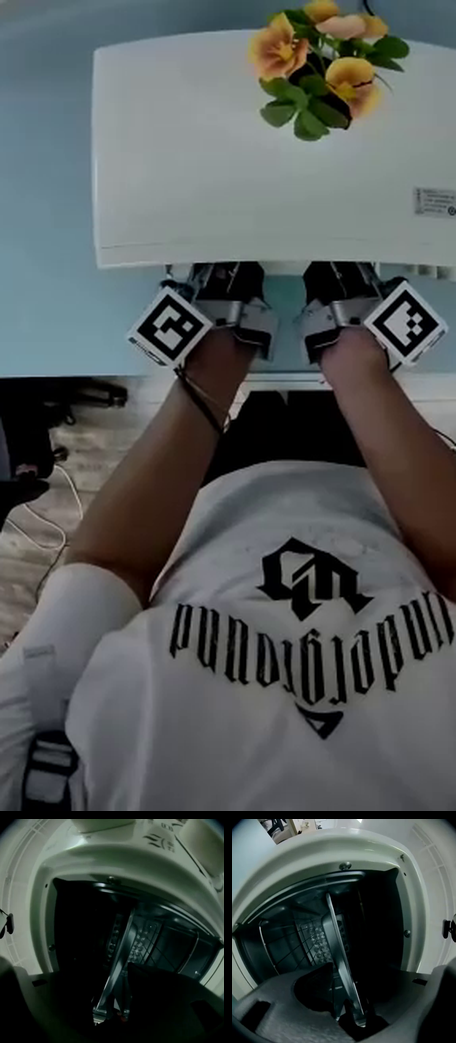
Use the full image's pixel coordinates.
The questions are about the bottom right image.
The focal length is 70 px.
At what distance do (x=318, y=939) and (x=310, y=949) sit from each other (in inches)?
2.54

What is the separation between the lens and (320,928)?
0.269 meters

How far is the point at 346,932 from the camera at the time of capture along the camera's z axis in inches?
10.80

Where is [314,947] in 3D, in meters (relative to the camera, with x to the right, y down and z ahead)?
(-0.131, 0.076, 0.279)

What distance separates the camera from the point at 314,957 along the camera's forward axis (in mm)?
285

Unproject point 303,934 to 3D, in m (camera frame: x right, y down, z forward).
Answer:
(-0.175, 0.015, 0.260)

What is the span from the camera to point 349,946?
0.944 feet

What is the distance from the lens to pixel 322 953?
0.950 feet

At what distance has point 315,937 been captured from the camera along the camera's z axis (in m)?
0.272

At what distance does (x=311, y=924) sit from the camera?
260 millimetres

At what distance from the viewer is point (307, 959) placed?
25.6 cm
